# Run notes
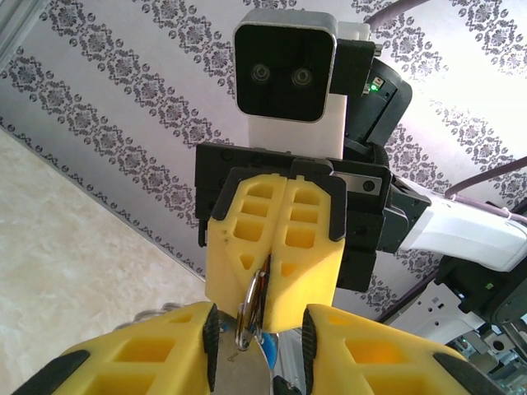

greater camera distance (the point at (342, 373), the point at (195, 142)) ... the point at (195, 142)
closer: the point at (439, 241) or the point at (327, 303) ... the point at (327, 303)
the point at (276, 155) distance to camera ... 16.3 centimetres
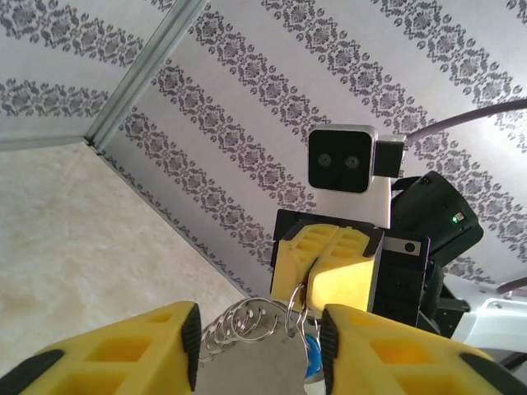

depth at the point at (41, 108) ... 55.9 centimetres
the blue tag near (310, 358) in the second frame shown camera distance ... 14.9 centimetres
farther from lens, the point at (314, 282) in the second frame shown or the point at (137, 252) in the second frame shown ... the point at (137, 252) in the second frame shown
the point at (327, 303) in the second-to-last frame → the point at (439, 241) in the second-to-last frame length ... 24.3 centimetres
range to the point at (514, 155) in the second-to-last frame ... 70.7 centimetres
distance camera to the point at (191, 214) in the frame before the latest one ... 70.8 centimetres
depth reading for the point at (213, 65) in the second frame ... 66.9 centimetres
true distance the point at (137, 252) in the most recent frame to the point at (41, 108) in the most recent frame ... 30.2 centimetres
